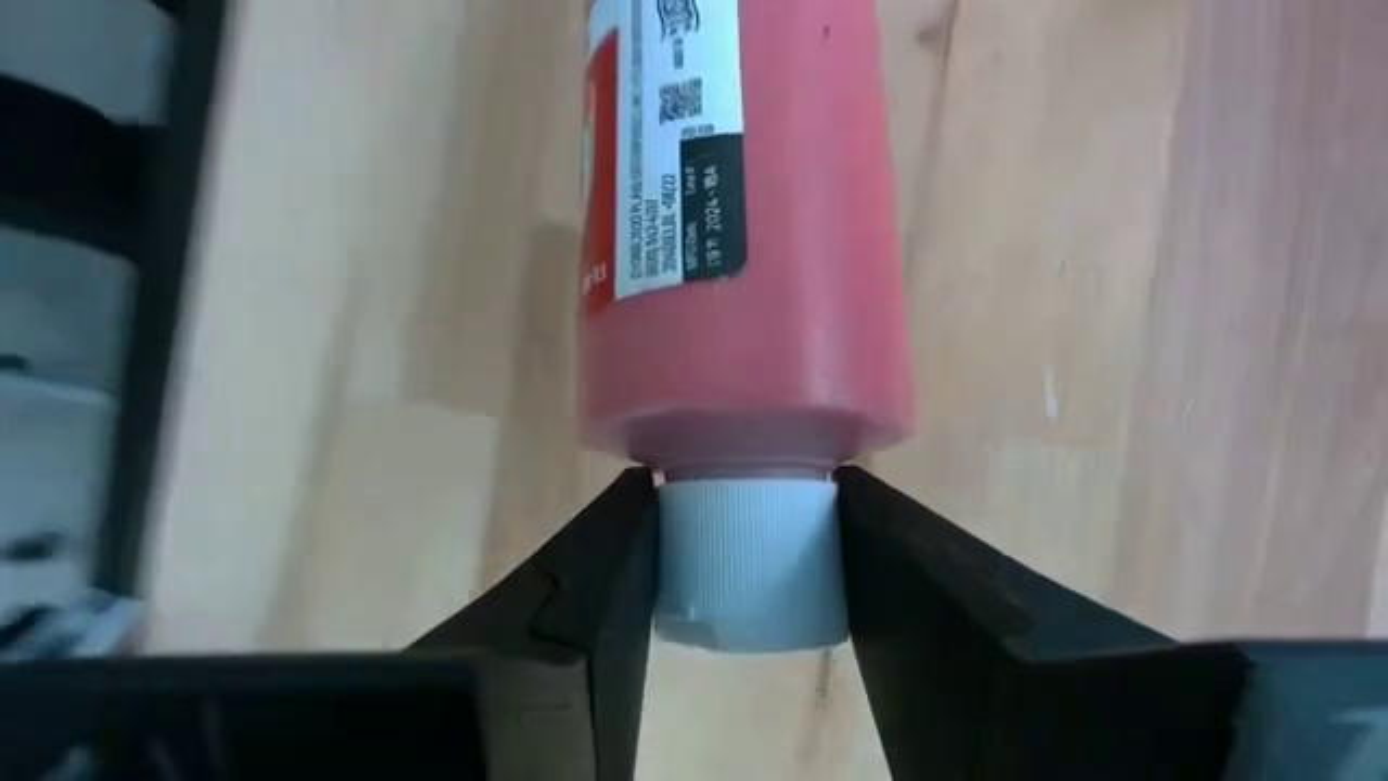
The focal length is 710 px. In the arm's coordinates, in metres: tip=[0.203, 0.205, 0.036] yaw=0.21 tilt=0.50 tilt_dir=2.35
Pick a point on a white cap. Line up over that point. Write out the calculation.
White cap: pixel (744, 558)
Where the gripper would land: (757, 507)
Offset right in the image ≈ 0.002 m
Offset up in the image ≈ -0.006 m
Image right, in the arm's axes = (cos(yaw), sin(yaw)) = (cos(0.21), sin(0.21)) = (0.978, 0.208)
Image up, in the arm's axes = (-sin(yaw), cos(yaw)) = (-0.208, 0.978)
Move = offset right × image right + offset up × image up = 0.002 × (0.978, 0.208) + (-0.006) × (-0.208, 0.978) = (0.003, -0.005) m
Target = tip + move = (0.203, 0.205) + (0.003, -0.005) = (0.206, 0.200) m
Distance to move = √(0.003² + (-0.005)²) = 0.006 m
Already lined up (within 0.02 m)? 0.006 < 0.02, so yes
